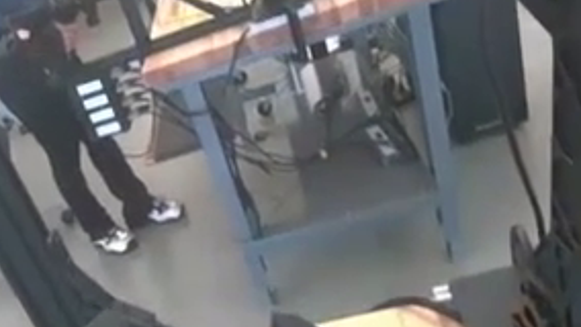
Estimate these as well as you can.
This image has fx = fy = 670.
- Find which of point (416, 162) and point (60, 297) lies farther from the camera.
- Point (416, 162).
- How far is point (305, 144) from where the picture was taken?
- About 2.39 m.
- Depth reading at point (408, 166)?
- About 2.13 m.
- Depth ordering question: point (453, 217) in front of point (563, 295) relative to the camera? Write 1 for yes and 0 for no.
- 0
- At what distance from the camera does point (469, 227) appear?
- About 2.17 m.
